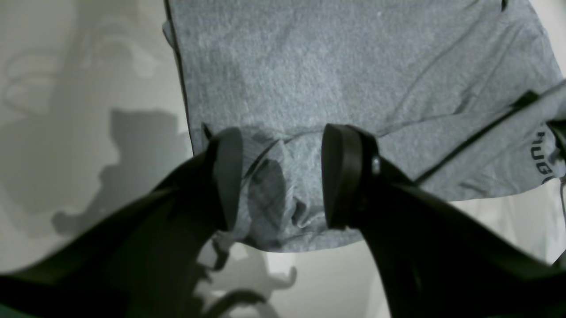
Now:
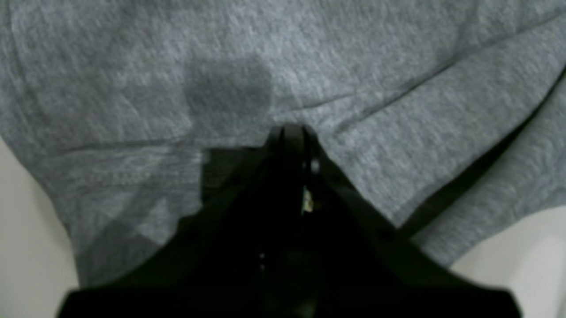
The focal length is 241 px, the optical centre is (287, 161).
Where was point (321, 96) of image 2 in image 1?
[334, 123]
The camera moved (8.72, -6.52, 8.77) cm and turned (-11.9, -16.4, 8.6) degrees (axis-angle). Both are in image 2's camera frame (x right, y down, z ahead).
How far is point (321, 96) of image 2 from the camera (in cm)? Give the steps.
In image 1: (334, 123)
Lens distortion: small
Corrected for the turn = (334, 123) rotated by (11.9, 16.4, -8.6) degrees = (406, 48)
Parallax in x = 406 - 321 = 85 px
Pixels from centre = 406 - 287 = 119 px
Depth = (focal length * move right - pixels from centre * move ahead) / parallax = (241 * 8.72 - 119 * 8.77) / 85 = (2101.52 - 1043.63) / 85 = 1057.89 / 85 = 12.4 cm
